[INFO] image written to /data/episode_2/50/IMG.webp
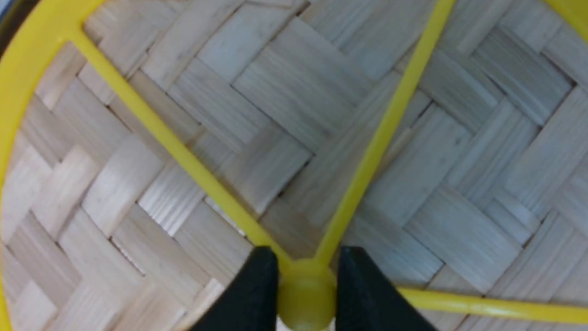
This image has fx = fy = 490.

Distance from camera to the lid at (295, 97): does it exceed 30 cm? No
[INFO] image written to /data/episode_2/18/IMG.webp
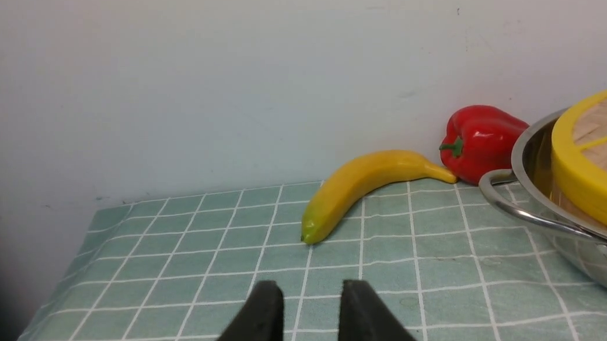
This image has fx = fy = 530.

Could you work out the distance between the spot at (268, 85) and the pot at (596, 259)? 34.0 cm
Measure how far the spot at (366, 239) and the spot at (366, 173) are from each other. 8.9 cm
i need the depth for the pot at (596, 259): 34.3 cm
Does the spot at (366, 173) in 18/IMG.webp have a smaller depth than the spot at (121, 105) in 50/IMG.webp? No
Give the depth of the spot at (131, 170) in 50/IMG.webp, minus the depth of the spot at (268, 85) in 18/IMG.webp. -42.6 cm
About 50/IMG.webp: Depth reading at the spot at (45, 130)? 13.1 cm
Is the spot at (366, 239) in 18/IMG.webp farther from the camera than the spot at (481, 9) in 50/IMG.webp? Yes
